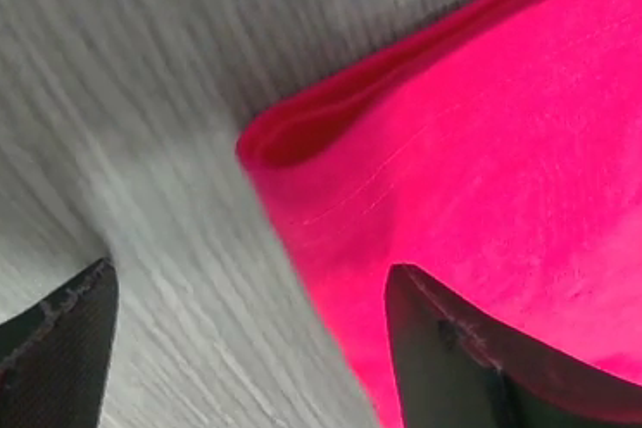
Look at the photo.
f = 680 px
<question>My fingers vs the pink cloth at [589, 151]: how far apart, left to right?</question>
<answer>For the pink cloth at [589, 151]: 0.086 meters to the right.</answer>
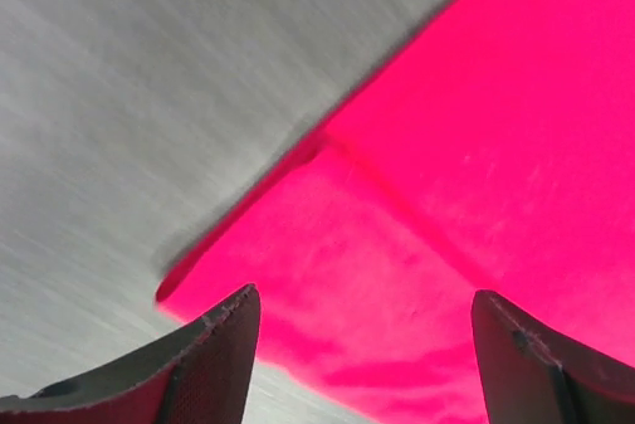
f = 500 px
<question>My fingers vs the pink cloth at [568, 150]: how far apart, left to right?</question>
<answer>For the pink cloth at [568, 150]: 0.094 meters to the right.</answer>
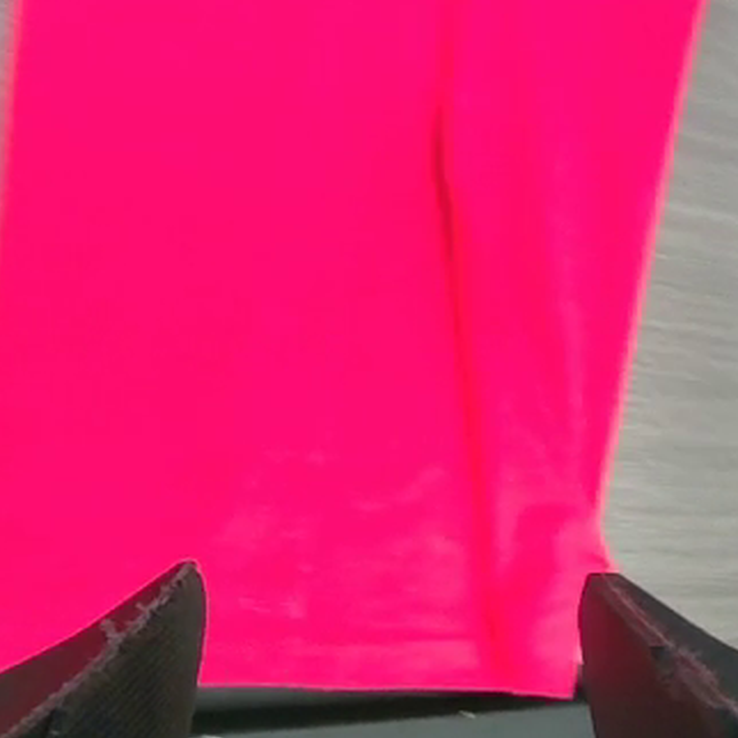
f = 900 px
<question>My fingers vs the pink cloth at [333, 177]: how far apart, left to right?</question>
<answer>For the pink cloth at [333, 177]: 0.024 meters to the left.</answer>
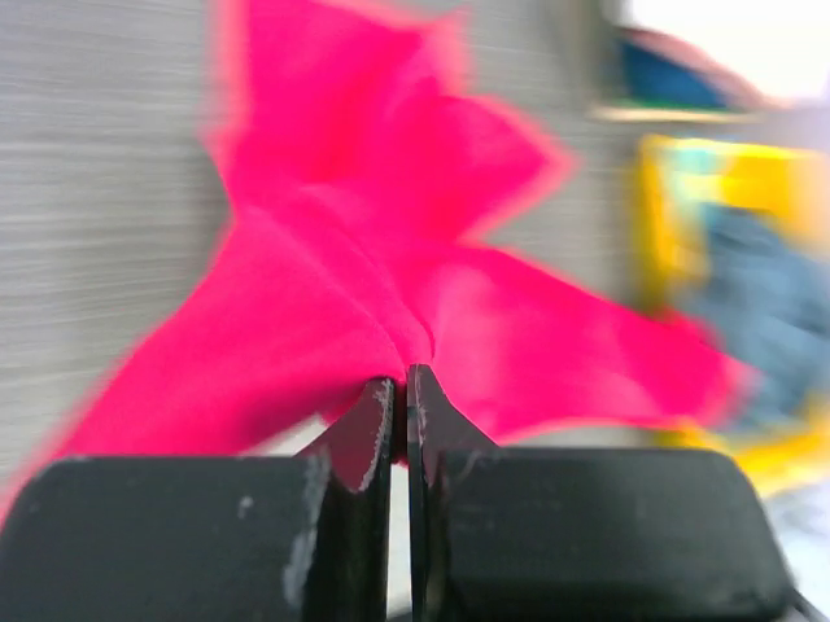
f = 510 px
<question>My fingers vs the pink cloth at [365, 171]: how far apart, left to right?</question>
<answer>For the pink cloth at [365, 171]: 0.038 meters to the left.</answer>
